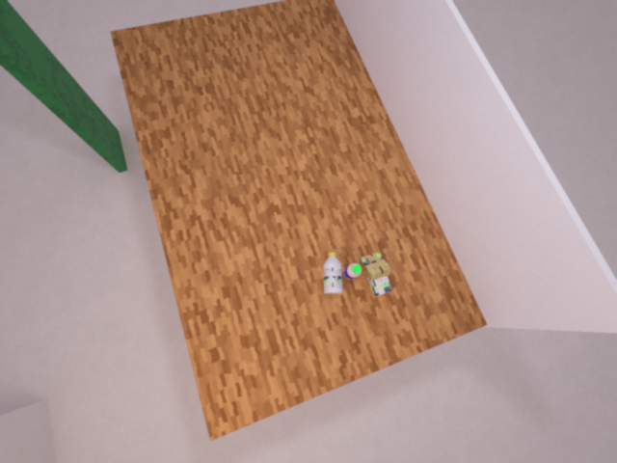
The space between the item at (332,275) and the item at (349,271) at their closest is 0.6 in.
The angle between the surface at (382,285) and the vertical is 90°.
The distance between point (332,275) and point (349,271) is 2.6 in.
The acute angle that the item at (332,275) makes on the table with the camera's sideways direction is 90°.
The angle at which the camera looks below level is 73°.
